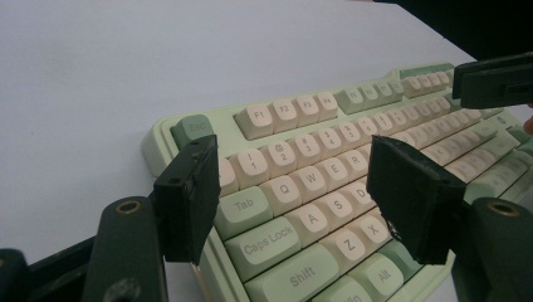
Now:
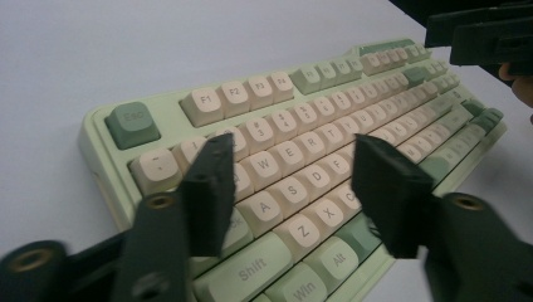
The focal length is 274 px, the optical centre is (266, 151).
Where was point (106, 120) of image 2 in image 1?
[171, 129]
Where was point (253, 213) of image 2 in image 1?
[302, 223]
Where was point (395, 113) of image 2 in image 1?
[437, 136]
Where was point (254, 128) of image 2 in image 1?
[302, 144]
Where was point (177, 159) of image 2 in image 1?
[235, 168]
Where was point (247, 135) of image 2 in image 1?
[296, 150]
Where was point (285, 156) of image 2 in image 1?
[331, 172]
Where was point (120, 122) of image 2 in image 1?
[185, 132]
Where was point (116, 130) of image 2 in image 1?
[180, 138]
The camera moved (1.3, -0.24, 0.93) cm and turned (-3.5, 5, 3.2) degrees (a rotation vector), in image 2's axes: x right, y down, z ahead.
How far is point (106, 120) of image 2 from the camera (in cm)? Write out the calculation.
Match in image 1: (171, 129)
Lens distortion: small
Without the rotation = (171, 129) rotated by (3.5, -5, -3.2) degrees = (141, 117)
Disparity in x = 141 − 106 = 35 px
Pixels from centre = 141 − 266 = -125 px
Depth = (focal length × move right − pixels from centre × move ahead) ÷ disparity = (274 × 1.3 − (-125) × 0.93) ÷ 35 = (356.2 − (-116.25)) ÷ 35 = 472.45 ÷ 35 = 13.5 cm
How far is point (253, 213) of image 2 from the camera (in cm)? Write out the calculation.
Match in image 1: (302, 223)
Lens distortion: small
Without the rotation = (302, 223) rotated by (3.5, -5, -3.2) degrees = (281, 203)
Disparity in x = 281 − 253 = 28 px
Pixels from centre = 281 − 266 = 15 px
Depth = (focal length × move right − pixels from centre × move ahead) ÷ disparity = (274 × 1.3 − 15 × 0.93) ÷ 28 = (356.2 − 13.95) ÷ 28 = 342.25 ÷ 28 = 12.2 cm
